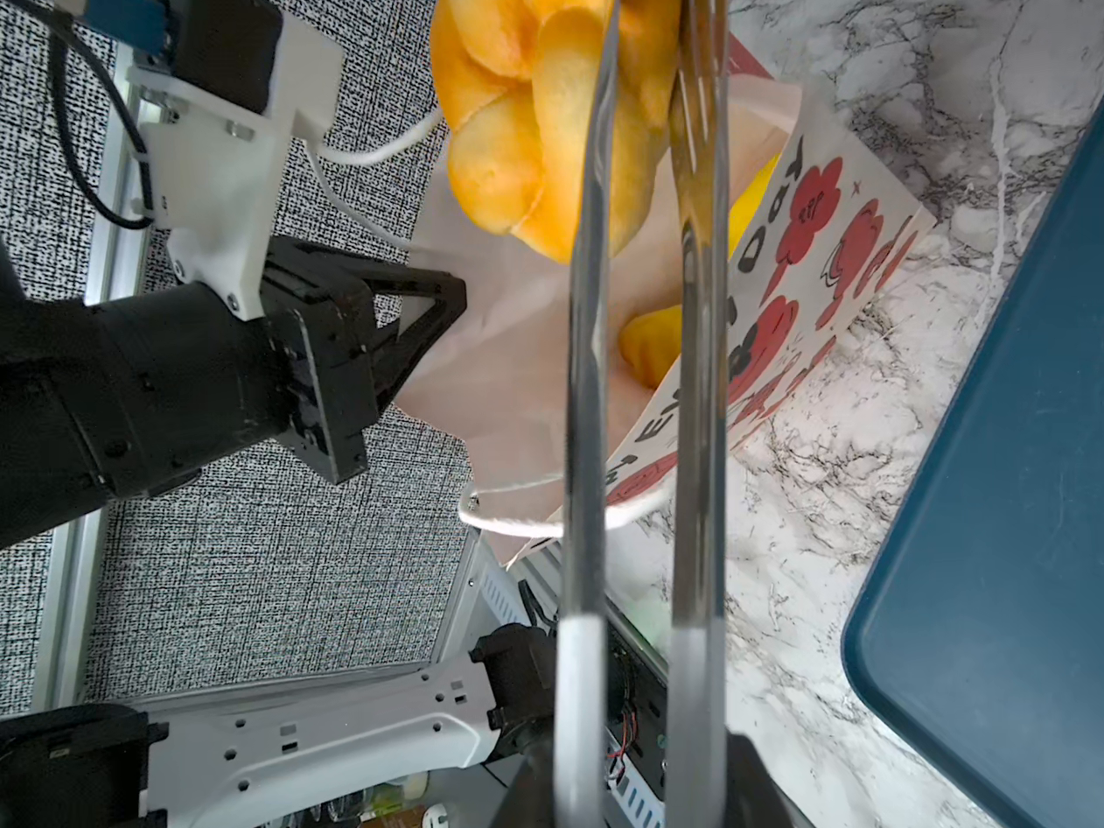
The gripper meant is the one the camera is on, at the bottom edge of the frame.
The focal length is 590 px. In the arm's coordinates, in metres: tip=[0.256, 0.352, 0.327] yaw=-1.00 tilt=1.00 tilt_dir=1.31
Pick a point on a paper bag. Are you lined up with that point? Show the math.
Paper bag: pixel (806, 237)
Going straight down, the gripper lands at: (1066, 649)
Gap right in the picture ≈ -0.038 m
Gap up in the picture ≈ 0.162 m
Picture right, in the arm's axes = (cos(yaw), sin(yaw)) = (cos(-1.00), sin(-1.00)) = (0.540, -0.841)
Picture up, in the arm's axes = (-sin(yaw), cos(yaw)) = (0.841, 0.540)
Move = gap right × picture right + gap up × picture up = -0.038 × (0.540, -0.841) + 0.162 × (0.841, 0.540) = (0.116, 0.119) m
Target = tip + move = (0.256, 0.352) + (0.116, 0.119) = (0.372, 0.471) m
Length of the move = √(0.116² + 0.119²) = 0.166 m
Lined up (within 0.02 m)? 0.166 ≥ 0.02, so no
